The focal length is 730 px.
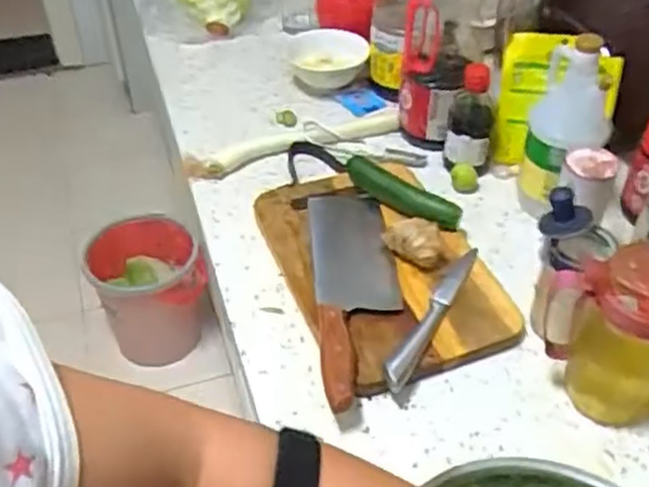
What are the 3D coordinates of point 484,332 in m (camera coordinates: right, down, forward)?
(0.158, 0.088, 0.715)

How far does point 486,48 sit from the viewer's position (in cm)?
109.8

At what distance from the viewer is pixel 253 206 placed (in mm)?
857

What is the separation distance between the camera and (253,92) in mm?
1064

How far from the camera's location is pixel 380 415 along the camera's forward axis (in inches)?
26.07

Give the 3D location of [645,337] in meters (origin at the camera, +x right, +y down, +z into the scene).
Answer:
(0.257, 0.075, 0.570)

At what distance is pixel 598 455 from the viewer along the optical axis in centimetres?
63.1

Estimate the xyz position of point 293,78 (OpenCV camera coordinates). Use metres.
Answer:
(-0.044, -0.233, 1.037)

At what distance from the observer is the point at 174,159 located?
2291 mm

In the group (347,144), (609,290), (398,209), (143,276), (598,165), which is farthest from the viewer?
(143,276)

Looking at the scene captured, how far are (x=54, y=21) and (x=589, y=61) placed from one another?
2.364 metres

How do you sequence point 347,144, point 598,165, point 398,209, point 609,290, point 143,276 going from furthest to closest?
point 143,276 > point 347,144 > point 398,209 > point 598,165 > point 609,290

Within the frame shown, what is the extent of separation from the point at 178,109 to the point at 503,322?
0.556 meters

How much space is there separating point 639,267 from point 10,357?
0.476 meters

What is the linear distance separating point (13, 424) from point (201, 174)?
27.27 inches

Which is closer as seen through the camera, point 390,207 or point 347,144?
point 390,207

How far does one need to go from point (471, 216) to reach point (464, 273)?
0.370 feet

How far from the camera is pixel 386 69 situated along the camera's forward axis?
100.3 centimetres

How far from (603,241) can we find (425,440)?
0.801ft

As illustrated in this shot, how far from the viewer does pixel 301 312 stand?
0.753 m

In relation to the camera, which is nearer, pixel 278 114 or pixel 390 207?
pixel 390 207

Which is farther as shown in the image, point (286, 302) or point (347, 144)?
point (347, 144)

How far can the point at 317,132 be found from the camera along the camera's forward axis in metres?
0.953
